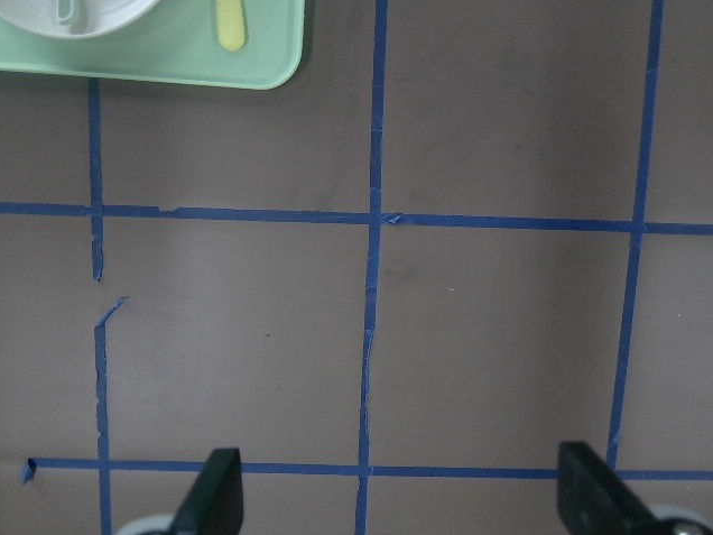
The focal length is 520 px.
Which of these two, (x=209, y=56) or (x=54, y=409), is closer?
(x=209, y=56)

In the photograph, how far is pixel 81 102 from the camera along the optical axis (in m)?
0.45

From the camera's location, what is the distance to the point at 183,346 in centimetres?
47.5

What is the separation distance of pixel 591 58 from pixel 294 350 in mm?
368

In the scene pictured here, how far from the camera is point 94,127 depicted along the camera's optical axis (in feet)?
1.47

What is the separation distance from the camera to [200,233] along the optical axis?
46.2 centimetres

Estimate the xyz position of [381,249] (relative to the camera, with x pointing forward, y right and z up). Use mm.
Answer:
(469, 23, 16)

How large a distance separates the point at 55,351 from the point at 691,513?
24.82 inches

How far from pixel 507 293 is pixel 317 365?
18.6 centimetres

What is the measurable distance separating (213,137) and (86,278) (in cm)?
17.0

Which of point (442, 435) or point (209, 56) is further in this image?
point (442, 435)

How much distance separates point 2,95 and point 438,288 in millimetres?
413

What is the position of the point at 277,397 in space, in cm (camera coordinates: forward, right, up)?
(48.4, -7.4, -12.1)

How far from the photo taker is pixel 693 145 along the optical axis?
0.46 metres

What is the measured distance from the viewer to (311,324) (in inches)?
18.74

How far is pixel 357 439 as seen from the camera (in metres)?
0.49

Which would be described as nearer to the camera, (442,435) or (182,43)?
(182,43)

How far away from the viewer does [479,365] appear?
0.49 meters

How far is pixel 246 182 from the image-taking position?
0.46m

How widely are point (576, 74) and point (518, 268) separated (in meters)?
0.18

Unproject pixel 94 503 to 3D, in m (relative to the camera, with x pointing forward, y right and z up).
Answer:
(0.492, -0.249, -0.224)
